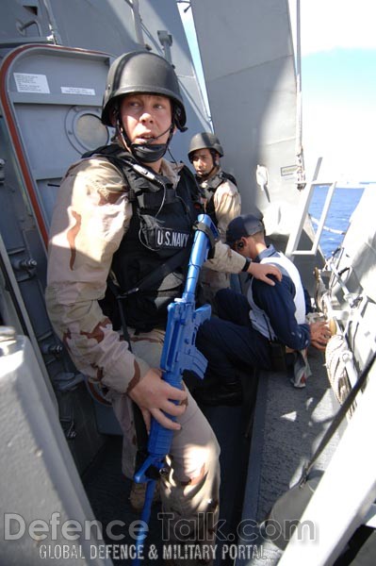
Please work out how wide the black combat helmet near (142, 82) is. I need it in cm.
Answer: Something like 24 cm.
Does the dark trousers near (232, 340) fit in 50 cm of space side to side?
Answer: Yes
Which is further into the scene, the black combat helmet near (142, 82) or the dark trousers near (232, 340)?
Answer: The dark trousers is more distant.
